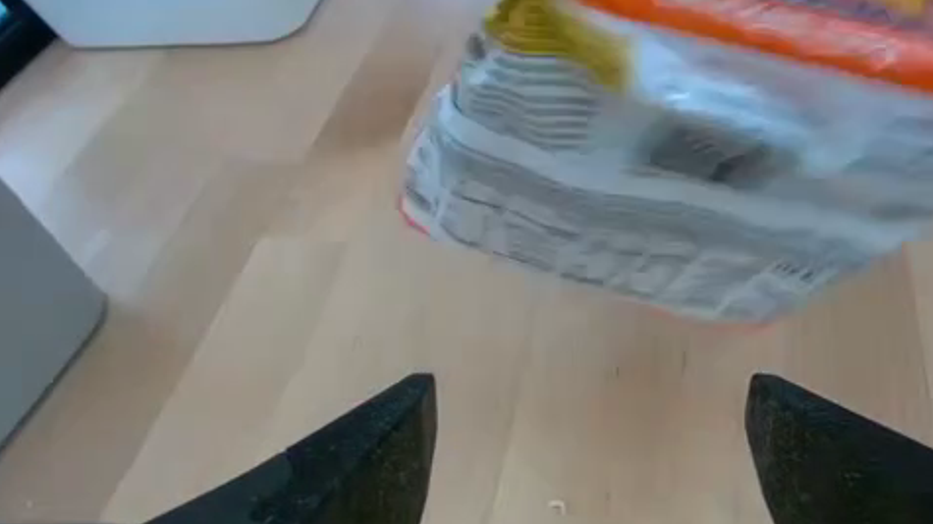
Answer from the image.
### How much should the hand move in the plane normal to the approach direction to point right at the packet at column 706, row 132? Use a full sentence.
It's 2.5 centimetres right and 4.1 centimetres up in the gripper's frame.

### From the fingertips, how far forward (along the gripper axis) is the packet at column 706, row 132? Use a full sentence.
In the gripper's forward direction, the gap from the tips to the packet at column 706, row 132 measures 3.4 centimetres.

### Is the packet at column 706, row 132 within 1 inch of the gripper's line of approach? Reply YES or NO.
NO

